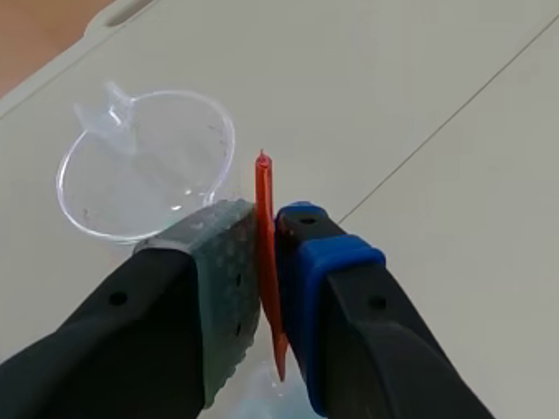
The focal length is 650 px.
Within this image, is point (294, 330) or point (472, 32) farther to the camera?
point (472, 32)

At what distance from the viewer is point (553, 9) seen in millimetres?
435

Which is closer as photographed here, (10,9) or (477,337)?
(477,337)

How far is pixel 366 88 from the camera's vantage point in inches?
17.13

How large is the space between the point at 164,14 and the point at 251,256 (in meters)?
0.428

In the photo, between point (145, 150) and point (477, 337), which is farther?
point (145, 150)

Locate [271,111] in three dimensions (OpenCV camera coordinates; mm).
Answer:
(-5, -67, 444)

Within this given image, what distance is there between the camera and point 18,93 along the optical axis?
501 mm

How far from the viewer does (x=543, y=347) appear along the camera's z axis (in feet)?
1.067

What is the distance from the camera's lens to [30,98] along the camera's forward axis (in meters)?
0.495

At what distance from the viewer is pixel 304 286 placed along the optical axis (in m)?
0.103

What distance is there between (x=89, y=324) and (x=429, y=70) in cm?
38.6

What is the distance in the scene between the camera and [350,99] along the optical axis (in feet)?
1.424

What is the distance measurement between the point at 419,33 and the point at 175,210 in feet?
0.688

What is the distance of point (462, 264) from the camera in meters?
0.358

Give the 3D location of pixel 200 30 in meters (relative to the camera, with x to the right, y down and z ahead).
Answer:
(-0.059, -0.136, 0.496)

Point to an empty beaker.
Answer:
[147,165]

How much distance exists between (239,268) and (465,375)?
0.243 m
